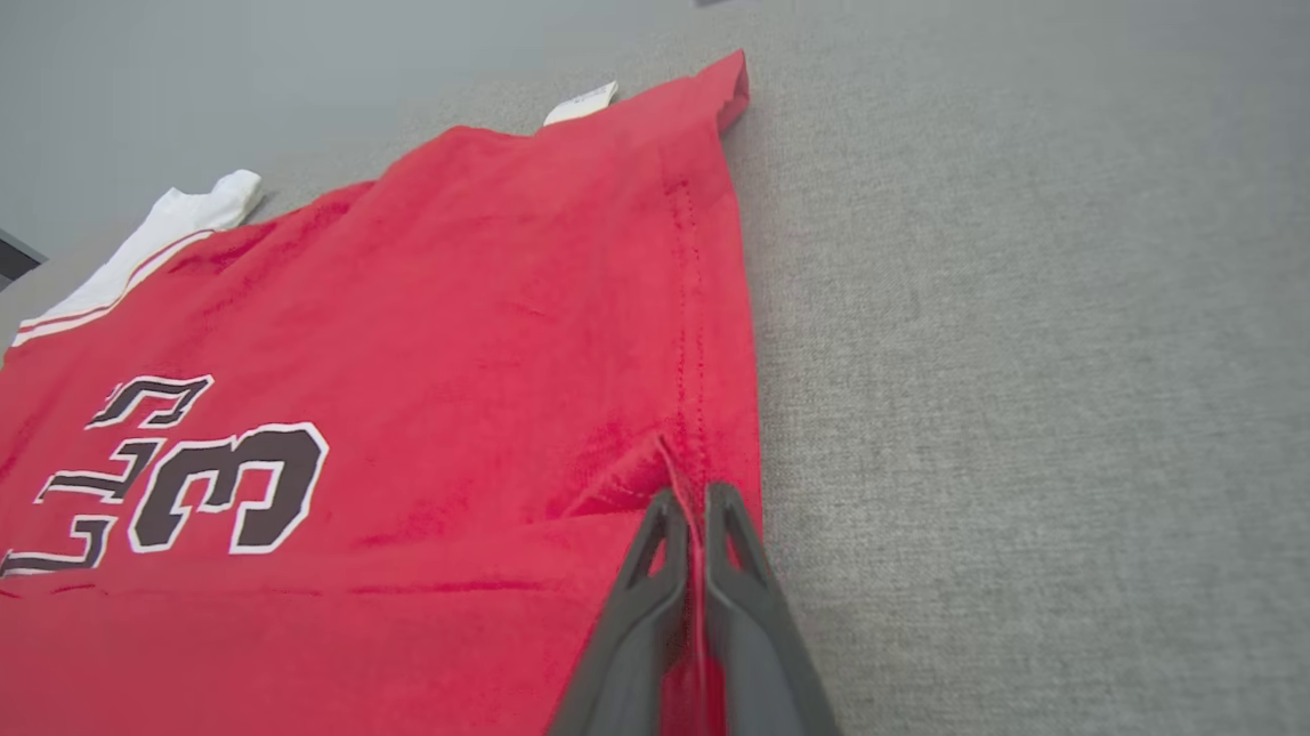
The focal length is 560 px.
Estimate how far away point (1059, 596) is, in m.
0.105
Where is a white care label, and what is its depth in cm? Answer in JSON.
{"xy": [590, 102], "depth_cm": 22.2}
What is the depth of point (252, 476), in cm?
17.6
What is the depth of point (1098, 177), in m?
0.144
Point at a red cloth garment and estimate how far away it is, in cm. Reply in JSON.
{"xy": [337, 455], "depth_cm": 16.9}
